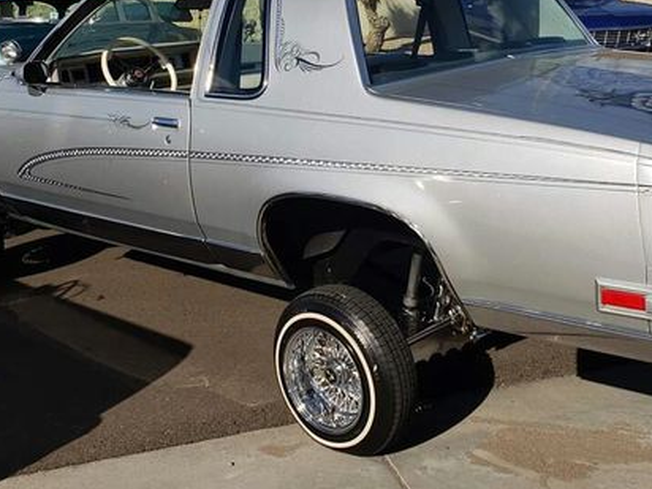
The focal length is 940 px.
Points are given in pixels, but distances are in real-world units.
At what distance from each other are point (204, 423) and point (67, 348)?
3.77ft

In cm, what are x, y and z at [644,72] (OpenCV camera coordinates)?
(134, -72, 384)

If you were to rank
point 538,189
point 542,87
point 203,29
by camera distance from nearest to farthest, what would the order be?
point 538,189, point 542,87, point 203,29

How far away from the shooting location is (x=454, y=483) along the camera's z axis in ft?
11.3

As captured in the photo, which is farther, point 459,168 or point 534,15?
point 534,15

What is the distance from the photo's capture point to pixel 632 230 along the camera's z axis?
2.85m

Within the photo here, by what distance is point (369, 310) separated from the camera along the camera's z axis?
3497 millimetres

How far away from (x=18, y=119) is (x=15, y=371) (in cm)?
141

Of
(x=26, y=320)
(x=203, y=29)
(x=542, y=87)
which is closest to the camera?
(x=542, y=87)

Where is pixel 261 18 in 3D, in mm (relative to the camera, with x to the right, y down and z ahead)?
(-274, -971, 4013)

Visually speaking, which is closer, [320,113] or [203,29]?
[320,113]

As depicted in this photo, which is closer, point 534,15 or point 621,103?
point 621,103

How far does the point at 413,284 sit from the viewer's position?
11.9 ft

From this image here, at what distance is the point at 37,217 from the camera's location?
5332mm

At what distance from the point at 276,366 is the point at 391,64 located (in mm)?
1321

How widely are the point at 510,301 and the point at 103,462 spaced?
1.71 meters

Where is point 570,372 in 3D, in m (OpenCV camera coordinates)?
(1.13, 0.59, 4.34)

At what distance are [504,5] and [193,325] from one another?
2.31 m

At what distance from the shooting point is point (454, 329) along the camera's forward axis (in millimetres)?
3650

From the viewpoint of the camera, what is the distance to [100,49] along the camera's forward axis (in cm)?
573

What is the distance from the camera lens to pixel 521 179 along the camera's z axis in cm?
303

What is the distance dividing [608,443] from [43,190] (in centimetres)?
317

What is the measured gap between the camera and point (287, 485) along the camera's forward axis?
350 cm
